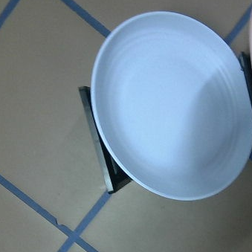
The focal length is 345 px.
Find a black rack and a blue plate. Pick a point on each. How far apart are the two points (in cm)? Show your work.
Black rack: pixel (99, 153), depth ≈ 37.7 cm
Blue plate: pixel (172, 109), depth ≈ 39.5 cm
Difference in the image plane ≈ 9.5 cm
Depth difference = 39.5 − 37.7 = 1.8 cm
Total distance = √(difference in the image plane² + depth difference²) = √(9.5² + 1.8²) = 9.7 cm
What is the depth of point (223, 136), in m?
0.404
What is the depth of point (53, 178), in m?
0.458
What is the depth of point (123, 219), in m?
0.466
